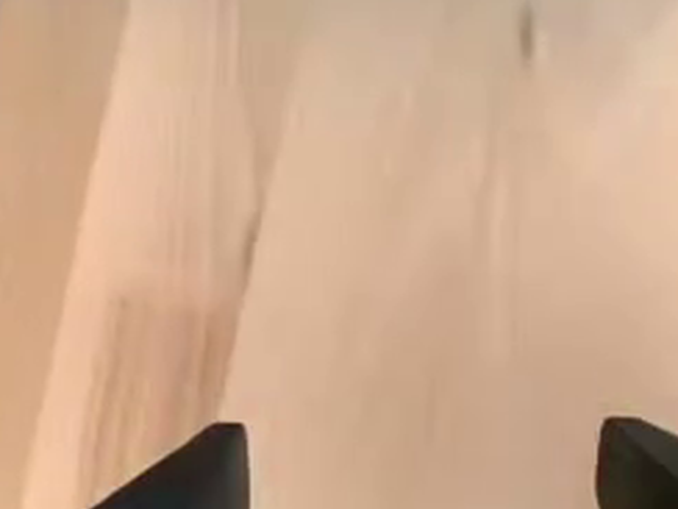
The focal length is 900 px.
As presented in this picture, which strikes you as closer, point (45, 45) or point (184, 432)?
point (184, 432)

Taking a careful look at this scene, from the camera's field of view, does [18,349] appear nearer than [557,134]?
No

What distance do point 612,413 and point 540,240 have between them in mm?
37

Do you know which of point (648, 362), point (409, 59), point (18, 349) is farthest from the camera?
point (18, 349)

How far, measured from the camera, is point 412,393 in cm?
18.8

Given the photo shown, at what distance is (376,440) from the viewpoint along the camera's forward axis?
0.189 metres

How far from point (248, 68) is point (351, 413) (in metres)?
0.082

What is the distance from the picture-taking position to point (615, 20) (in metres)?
0.186

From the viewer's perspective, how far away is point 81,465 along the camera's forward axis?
21.0 centimetres

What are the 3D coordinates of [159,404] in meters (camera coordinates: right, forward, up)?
(-0.041, 0.206, -0.035)

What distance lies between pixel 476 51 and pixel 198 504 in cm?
13.8

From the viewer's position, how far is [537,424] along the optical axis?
0.179 metres

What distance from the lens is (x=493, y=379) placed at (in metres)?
0.183

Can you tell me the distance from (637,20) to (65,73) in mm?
134

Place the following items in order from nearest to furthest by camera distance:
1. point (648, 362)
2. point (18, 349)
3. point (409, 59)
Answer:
point (648, 362) < point (409, 59) < point (18, 349)

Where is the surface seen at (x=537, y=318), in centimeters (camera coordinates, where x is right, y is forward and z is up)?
(4.0, 18.2, -1.3)

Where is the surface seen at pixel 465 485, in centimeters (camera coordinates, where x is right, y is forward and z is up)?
(2.6, 18.2, -4.7)

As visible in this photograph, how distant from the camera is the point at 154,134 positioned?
216 millimetres

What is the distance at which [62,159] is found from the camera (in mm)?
223

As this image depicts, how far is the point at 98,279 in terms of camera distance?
0.215 meters

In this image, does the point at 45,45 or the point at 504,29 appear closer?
the point at 504,29

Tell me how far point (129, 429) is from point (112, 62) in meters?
0.089

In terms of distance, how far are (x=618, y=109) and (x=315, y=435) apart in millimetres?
92
